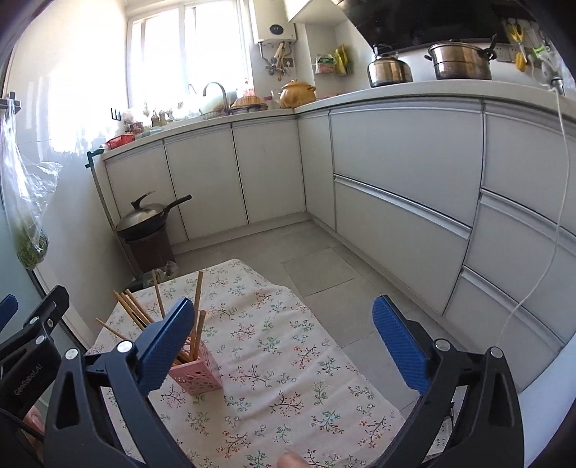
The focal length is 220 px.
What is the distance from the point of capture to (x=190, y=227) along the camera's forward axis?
1.29m

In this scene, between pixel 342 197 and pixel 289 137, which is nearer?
pixel 342 197

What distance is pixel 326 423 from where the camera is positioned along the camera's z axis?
0.818 ft

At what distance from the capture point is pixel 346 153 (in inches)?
34.61

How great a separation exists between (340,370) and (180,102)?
1.94 m

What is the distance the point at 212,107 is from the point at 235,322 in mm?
1494

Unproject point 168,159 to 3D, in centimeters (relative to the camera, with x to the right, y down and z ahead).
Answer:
(-65.3, -44.4, 107.4)

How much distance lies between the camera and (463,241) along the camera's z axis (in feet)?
1.47

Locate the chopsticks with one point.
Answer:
[196,306]

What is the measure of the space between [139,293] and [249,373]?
1.519 feet

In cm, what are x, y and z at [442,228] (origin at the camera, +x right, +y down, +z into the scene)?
(45.3, -2.8, 51.7)

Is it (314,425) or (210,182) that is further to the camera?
(210,182)

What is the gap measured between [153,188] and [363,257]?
1.21 meters

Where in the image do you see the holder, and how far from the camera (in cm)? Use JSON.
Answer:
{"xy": [196, 374], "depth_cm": 29.2}

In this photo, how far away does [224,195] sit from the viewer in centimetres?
128.3

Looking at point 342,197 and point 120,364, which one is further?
point 342,197

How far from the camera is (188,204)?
4.005ft

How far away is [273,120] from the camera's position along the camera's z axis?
1183 mm

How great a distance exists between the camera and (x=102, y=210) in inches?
34.71
